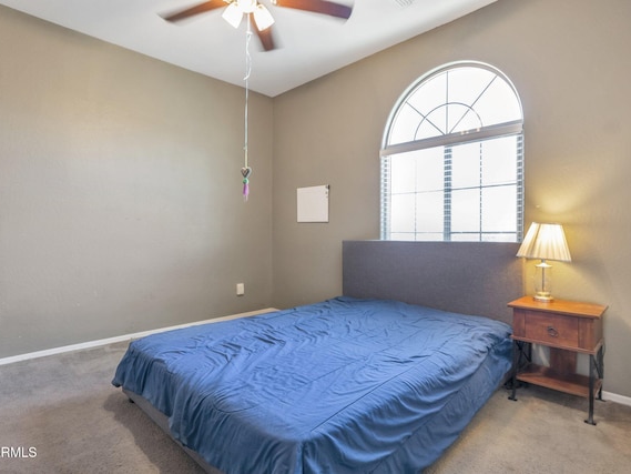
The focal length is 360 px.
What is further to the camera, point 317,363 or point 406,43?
point 406,43

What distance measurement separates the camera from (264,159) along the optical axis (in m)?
4.47

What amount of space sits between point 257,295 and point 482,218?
2.71 meters

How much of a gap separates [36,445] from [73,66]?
9.52ft

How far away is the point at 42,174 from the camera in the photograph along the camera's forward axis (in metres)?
2.94

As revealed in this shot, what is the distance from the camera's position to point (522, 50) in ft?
8.50

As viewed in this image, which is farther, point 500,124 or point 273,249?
point 273,249

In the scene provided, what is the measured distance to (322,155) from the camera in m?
3.94

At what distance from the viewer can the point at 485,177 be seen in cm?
286

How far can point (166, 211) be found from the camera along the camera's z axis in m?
3.65

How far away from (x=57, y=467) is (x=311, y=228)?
295 centimetres

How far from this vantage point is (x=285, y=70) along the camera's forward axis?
373cm

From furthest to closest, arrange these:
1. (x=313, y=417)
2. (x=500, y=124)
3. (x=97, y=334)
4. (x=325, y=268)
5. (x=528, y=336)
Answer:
(x=325, y=268), (x=97, y=334), (x=500, y=124), (x=528, y=336), (x=313, y=417)

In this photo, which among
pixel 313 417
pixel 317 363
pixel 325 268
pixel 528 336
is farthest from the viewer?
pixel 325 268

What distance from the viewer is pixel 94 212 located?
10.5 ft

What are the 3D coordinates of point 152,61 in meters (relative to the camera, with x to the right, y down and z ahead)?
(-1.60, -1.72, 3.51)

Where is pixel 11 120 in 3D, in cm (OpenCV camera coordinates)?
(-239, -92, 279)

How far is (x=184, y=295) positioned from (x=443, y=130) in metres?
3.00

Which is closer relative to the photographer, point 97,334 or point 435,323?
point 435,323

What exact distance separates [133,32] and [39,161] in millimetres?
1341

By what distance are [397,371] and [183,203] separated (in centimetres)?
292

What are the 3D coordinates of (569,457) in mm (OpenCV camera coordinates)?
(1191, 1035, 1695)

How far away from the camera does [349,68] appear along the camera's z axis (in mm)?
3666
